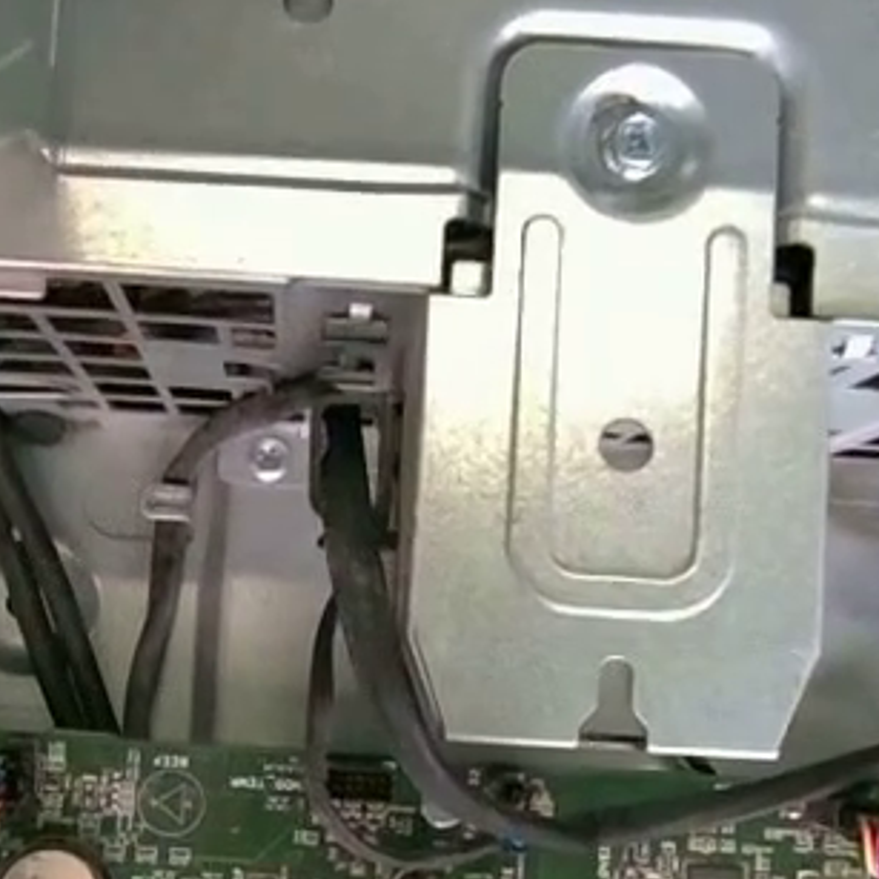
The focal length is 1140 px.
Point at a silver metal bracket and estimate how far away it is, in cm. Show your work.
Position in the image: (619, 413)
Edges: (610, 662), (633, 47)
Size in the image = √((633 - 610)² + (662 - 47)²) = 615 px
True size ≈ 7.3 cm
Depth = focal length · true size / size in the image = 1140 · 7.3 / 615 = 13.5 cm
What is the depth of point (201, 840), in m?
0.212
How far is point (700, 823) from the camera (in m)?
0.204
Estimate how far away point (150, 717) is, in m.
0.227
